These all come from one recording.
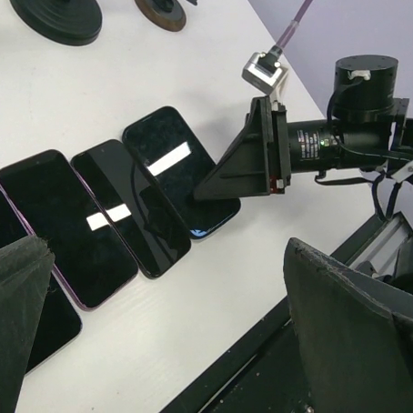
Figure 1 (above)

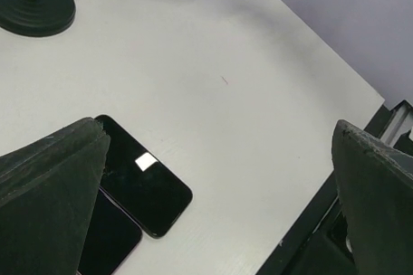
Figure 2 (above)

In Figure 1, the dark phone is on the left.
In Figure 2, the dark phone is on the left.
